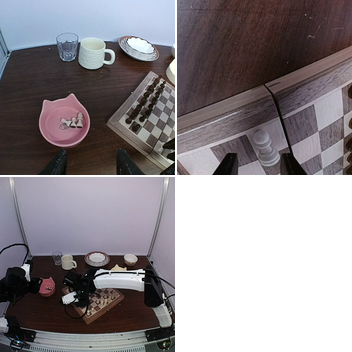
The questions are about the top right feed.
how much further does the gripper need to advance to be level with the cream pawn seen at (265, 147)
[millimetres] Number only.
21
